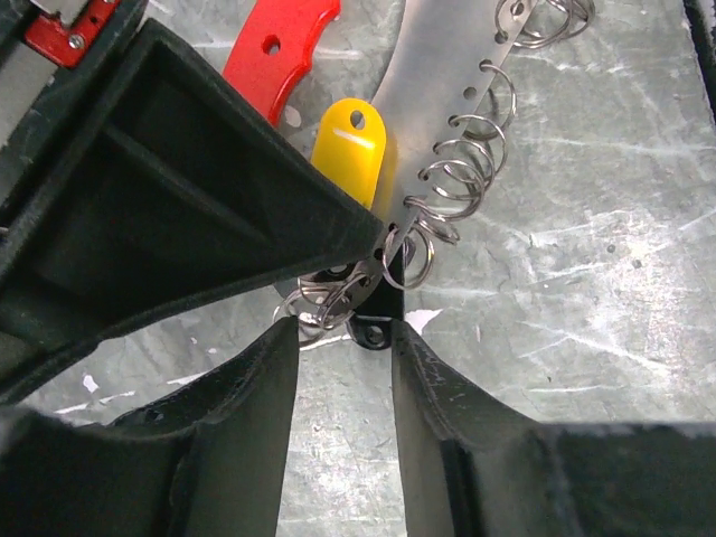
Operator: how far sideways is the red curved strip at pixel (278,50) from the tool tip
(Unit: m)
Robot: Left: 0.026 m.
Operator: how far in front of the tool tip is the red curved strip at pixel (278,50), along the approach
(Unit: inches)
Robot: 3.6 in.
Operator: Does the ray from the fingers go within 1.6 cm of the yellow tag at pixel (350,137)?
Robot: No.
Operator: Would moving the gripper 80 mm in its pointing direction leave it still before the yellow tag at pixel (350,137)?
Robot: No.
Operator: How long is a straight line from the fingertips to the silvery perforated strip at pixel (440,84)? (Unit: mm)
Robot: 91 mm.
